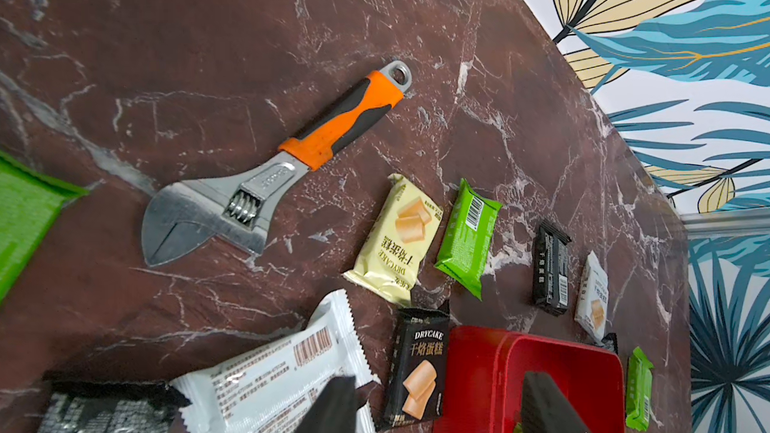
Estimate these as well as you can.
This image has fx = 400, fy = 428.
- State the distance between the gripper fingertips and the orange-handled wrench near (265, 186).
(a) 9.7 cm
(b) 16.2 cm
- b
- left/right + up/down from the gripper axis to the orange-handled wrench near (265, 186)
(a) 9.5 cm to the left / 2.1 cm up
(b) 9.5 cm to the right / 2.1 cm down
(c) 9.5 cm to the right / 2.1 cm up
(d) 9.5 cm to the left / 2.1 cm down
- d
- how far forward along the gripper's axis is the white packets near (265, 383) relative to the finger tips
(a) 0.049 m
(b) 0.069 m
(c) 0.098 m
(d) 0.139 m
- b
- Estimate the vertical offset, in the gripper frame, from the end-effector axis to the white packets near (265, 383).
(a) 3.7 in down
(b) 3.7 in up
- a
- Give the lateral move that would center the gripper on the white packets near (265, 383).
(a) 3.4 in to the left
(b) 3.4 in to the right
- a
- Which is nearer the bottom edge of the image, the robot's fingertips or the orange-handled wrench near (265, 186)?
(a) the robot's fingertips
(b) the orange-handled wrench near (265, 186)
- a
